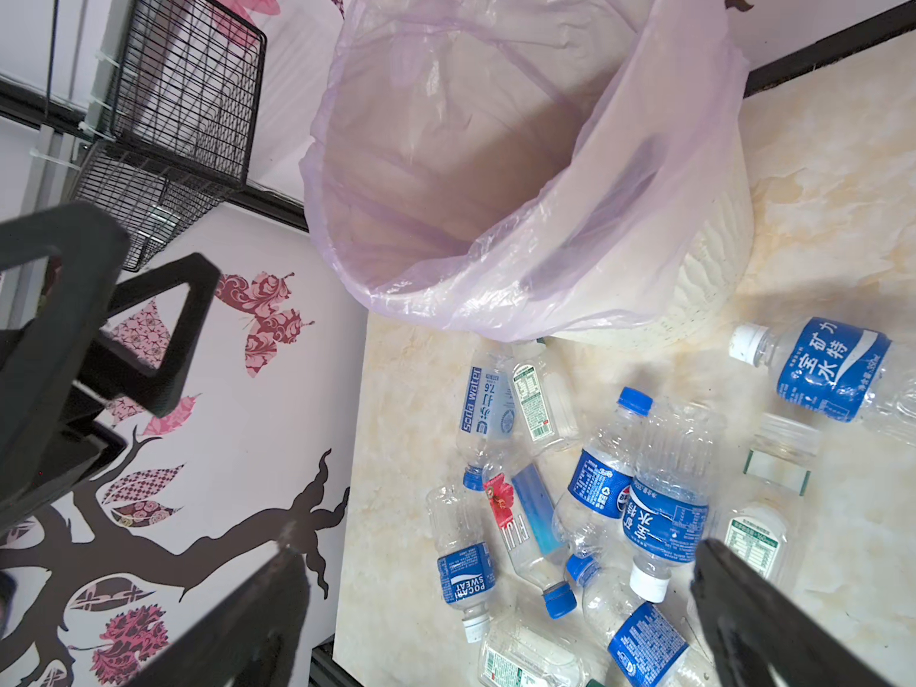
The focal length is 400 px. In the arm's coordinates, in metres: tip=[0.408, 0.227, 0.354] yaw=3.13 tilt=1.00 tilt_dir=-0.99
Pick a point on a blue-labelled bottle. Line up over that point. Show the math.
Blue-labelled bottle: pixel (458, 533)
Going straight down, the gripper lands at: (752, 494)
Gap right in the image ≈ -0.314 m
Gap up in the image ≈ -0.049 m
Image right, in the arm's axes = (cos(yaw), sin(yaw)) = (cos(3.13), sin(3.13)) = (-1.000, 0.012)
Image up, in the arm's axes = (-sin(yaw), cos(yaw)) = (-0.012, -1.000)
Move = gap right * image right + gap up * image up = -0.314 * (-1.000, 0.012) + (-0.049) * (-0.012, -1.000) = (0.315, 0.045) m
New position = tip + move = (0.408, 0.227) + (0.315, 0.045) = (0.723, 0.272) m
Distance to move = sqrt(0.315^2 + 0.045^2) = 0.318 m
Lined up before moving (within 0.02 m)? 0.318 >= 0.02, so no
